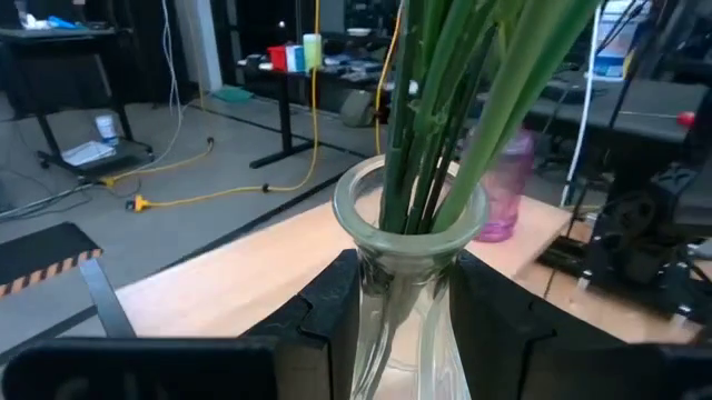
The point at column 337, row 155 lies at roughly 3.25m from the camera.
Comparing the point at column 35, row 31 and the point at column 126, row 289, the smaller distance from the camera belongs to the point at column 126, row 289.
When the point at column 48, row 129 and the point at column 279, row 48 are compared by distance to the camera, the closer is the point at column 279, row 48.
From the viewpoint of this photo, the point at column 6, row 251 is 1.94m away.
